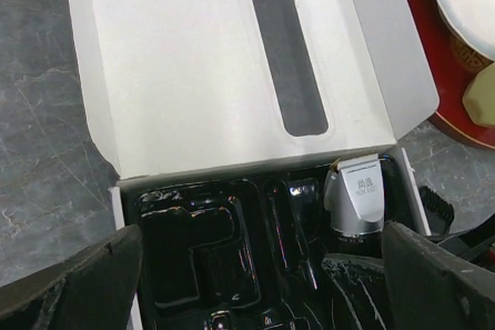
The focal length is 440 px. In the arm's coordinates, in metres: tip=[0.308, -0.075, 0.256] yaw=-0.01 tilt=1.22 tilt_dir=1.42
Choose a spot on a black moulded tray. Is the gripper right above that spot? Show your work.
Black moulded tray: pixel (241, 306)
Spot straight below the gripper: (174, 281)
Gap right in the picture ≈ 0.054 m
Gap up in the picture ≈ -0.016 m
Picture right, in the arm's axes = (cos(yaw), sin(yaw)) = (cos(-0.01), sin(-0.01)) = (1.000, -0.010)
Picture up, in the arm's axes = (-sin(yaw), cos(yaw)) = (0.010, 1.000)
Move = gap right × picture right + gap up × picture up = 0.054 × (1.000, -0.010) + (-0.016) × (0.010, 1.000) = (0.054, -0.017) m
New position = tip + move = (0.308, -0.075) + (0.054, -0.017) = (0.362, -0.092) m
Distance to move = √(0.054² + (-0.017)²) = 0.057 m
Lined up (within 0.02 m)? 0.057 ≥ 0.02, so no
